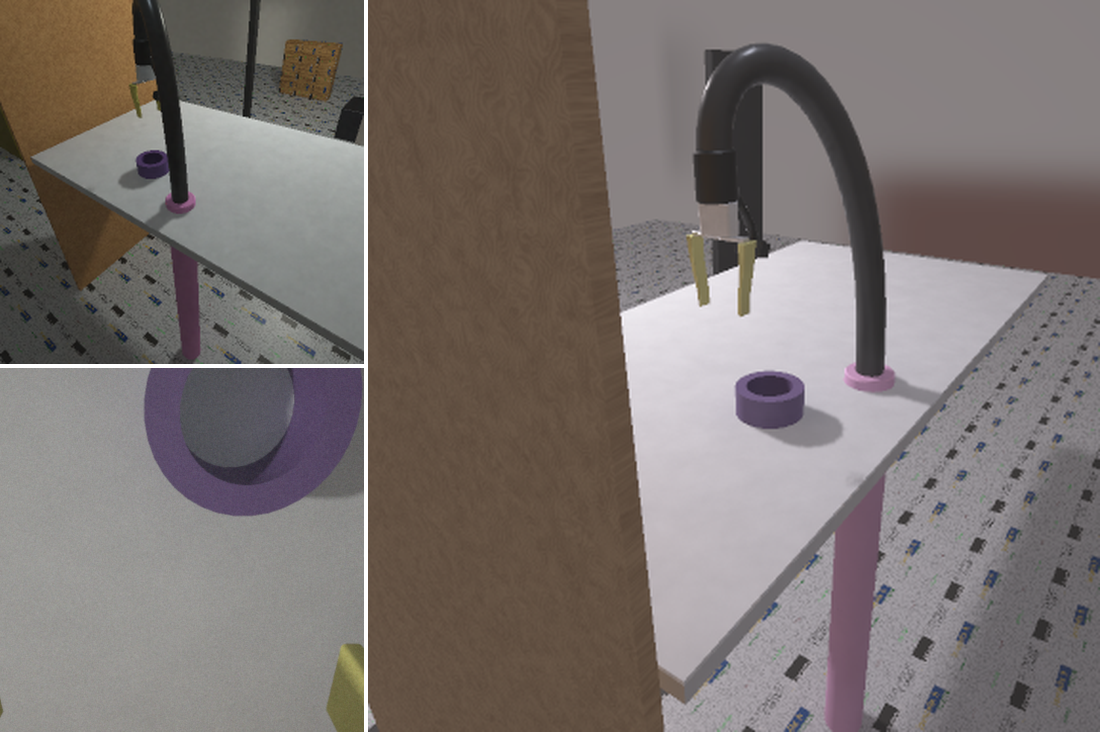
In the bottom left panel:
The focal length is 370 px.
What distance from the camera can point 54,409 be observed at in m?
0.228

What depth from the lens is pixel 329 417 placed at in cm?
19.6

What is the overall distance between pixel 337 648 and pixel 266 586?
93 mm

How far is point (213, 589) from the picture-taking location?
0.290 meters

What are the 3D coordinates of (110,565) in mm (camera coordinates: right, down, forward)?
(-53, 12, 275)

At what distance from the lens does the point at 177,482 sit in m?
0.204

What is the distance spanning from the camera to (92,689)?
1.056 feet

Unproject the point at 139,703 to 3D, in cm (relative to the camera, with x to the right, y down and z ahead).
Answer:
(-3.9, 13.8, 33.2)

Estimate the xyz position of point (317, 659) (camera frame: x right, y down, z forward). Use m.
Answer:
(0.118, 0.096, 0.326)

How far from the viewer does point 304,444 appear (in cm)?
21.2

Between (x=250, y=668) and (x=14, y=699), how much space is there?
207 millimetres

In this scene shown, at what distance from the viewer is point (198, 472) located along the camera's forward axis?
0.664 feet

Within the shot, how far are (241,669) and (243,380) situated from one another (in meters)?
0.230

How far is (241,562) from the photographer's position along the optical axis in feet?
0.924

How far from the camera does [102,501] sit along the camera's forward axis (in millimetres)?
254
